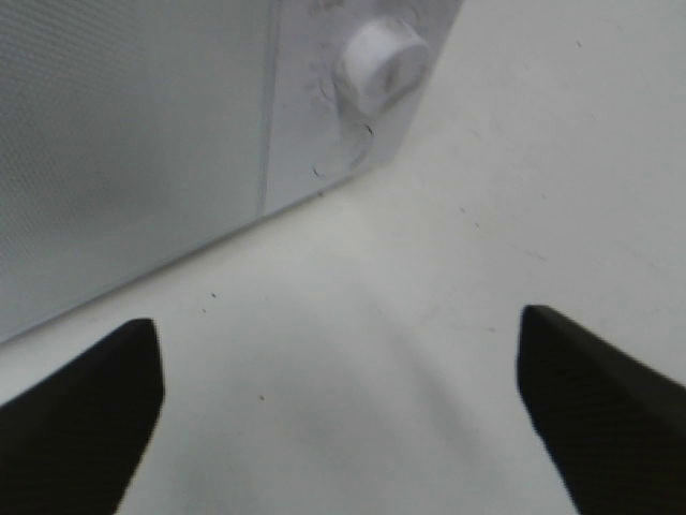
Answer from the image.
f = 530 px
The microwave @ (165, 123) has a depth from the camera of 186 mm.
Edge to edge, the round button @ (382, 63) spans 39 mm.
